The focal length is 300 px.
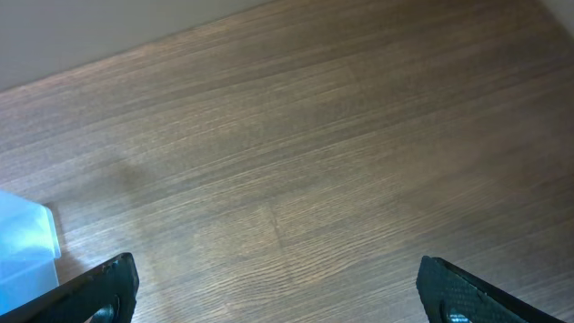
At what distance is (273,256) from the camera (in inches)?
12.89

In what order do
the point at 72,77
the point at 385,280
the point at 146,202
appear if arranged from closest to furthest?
the point at 385,280
the point at 146,202
the point at 72,77

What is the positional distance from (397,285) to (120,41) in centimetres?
47.4

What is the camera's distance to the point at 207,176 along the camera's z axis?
360mm

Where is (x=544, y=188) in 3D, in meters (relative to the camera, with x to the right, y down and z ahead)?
(0.304, 0.032, 0.347)

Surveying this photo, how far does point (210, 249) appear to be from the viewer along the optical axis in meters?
0.331

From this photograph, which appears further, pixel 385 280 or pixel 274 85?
pixel 274 85

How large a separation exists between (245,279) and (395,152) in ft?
0.762

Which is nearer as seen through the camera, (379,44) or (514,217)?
(514,217)

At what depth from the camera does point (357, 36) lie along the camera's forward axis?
0.426m

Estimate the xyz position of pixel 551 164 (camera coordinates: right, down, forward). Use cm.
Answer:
(32.1, 0.3, 35.7)

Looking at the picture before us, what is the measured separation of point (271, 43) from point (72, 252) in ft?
1.200

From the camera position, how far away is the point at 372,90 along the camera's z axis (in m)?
0.396

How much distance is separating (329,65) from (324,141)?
0.115m

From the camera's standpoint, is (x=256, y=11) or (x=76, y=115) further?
(x=256, y=11)

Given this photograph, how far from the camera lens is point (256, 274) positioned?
1.055 ft

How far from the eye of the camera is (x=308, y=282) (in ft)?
1.043

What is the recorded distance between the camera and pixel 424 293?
0.304ft

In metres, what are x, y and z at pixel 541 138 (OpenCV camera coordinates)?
(0.319, -0.028, 0.369)

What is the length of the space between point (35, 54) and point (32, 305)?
1.486ft

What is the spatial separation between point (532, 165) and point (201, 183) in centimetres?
40.2

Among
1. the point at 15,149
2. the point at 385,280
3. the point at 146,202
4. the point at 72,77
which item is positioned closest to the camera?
the point at 385,280

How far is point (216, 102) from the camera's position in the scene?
394mm
